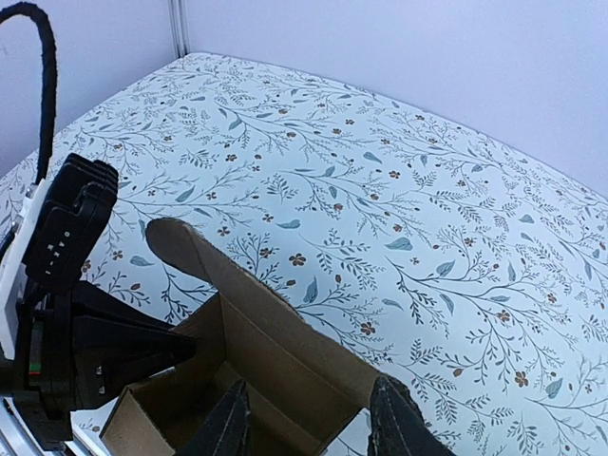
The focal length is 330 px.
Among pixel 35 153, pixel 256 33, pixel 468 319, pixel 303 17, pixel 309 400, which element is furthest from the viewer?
pixel 256 33

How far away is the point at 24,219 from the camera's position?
84 mm

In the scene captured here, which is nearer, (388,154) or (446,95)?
(388,154)

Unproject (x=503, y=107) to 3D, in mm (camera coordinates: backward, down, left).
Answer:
(-498, -219, -367)

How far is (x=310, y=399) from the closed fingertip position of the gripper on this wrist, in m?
0.099

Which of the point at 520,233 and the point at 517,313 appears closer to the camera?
the point at 517,313

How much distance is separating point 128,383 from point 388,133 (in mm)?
502

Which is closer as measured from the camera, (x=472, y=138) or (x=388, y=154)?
(x=388, y=154)

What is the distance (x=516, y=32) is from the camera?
0.395 m

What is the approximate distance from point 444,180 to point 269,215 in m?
0.261

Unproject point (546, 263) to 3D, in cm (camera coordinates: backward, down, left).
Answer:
(-35.8, 5.2, -33.1)

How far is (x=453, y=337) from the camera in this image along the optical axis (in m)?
0.294

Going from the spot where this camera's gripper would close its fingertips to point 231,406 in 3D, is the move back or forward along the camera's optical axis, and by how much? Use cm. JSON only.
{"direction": "back", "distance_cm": 1.8}

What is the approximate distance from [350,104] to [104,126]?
46.9 centimetres

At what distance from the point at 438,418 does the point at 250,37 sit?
78.6 cm

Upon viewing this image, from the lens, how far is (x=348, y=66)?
60.9cm

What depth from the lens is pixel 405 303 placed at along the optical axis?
319mm

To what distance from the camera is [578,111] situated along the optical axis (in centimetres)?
41.3

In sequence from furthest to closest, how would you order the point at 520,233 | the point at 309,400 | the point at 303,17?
the point at 303,17
the point at 520,233
the point at 309,400

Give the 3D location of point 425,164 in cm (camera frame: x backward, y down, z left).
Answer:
(-46.8, -9.4, -18.4)

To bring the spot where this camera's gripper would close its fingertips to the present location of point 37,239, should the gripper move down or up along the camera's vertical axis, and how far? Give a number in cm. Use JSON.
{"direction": "up", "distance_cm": 4.8}

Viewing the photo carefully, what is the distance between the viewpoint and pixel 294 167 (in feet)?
1.464

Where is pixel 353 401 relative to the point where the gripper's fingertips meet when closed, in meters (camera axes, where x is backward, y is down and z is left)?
(-0.056, 0.037, -0.024)

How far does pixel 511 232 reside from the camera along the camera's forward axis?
39.0 centimetres

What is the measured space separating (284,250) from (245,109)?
0.313 meters

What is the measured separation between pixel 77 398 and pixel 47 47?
0.522 ft

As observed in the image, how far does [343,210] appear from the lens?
39.9 centimetres
